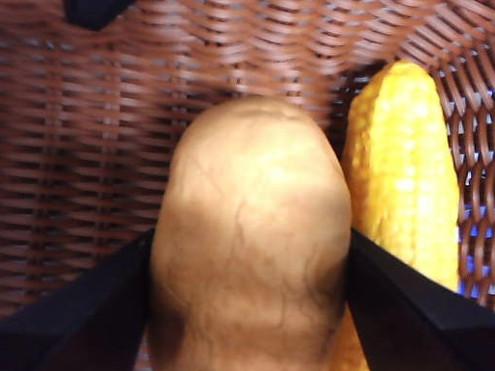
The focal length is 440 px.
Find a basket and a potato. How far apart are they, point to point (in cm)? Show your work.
Basket: pixel (49, 134), depth ≈ 17.3 cm
Potato: pixel (249, 249), depth ≈ 9.7 cm
Gap in the image plane ≈ 8.4 cm
Depth gap = 17.3 - 9.7 = 7.6 cm
Total distance = sqrt(gap in the image plane^2 + depth gap^2) = sqrt(8.4^2 + 7.6^2) = 11.3 cm
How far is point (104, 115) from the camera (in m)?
0.175
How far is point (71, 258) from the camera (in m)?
0.175
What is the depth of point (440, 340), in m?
0.077
